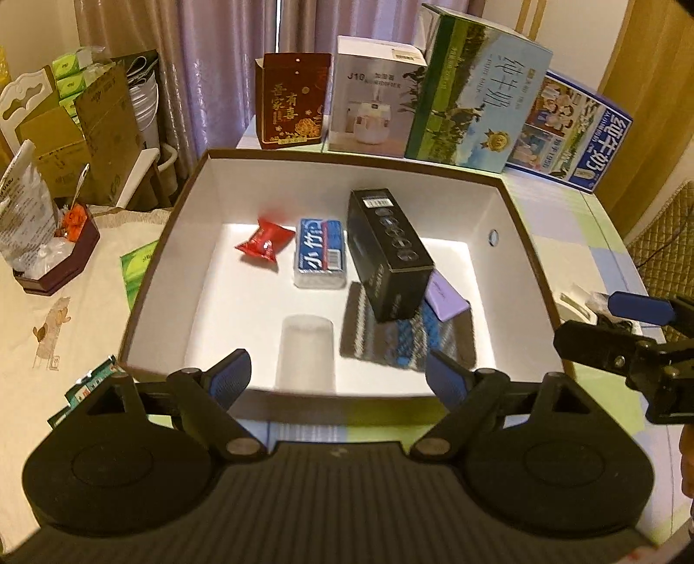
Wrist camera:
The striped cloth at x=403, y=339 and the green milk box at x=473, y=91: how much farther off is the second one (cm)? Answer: ~11.1 cm
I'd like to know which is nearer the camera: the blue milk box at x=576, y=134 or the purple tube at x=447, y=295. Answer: The purple tube
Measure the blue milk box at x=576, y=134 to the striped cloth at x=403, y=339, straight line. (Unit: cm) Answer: ~57.6 cm
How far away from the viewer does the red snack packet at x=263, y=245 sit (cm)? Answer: ~36.1 cm
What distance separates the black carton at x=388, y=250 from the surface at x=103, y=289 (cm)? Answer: ~70.1 cm
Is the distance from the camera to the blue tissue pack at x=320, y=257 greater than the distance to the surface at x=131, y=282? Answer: Nope
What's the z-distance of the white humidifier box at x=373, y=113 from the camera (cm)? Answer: ~47.2 cm
